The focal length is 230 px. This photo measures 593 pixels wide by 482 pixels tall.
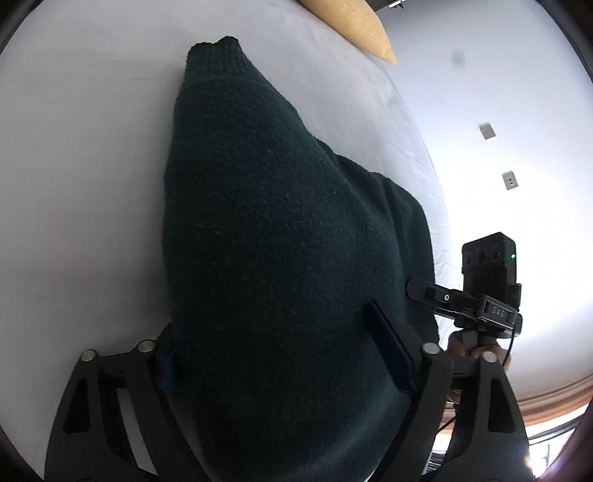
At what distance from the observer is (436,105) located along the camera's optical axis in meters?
1.375

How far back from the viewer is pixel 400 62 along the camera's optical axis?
1488mm

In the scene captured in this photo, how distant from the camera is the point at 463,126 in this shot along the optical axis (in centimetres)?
125.1

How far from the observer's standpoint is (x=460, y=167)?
1326 mm

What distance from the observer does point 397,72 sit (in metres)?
1.528

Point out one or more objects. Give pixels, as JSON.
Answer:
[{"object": "white wall", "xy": [500, 74]}, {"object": "yellow pillow", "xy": [355, 26]}, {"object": "dark green knitted garment", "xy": [267, 230]}, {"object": "white bed", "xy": [74, 167]}]

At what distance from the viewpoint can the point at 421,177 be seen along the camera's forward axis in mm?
468

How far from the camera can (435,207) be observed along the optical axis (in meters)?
0.513

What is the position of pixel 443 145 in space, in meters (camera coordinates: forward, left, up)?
(1.399, -1.208, 0.770)

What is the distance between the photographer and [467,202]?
1317 millimetres
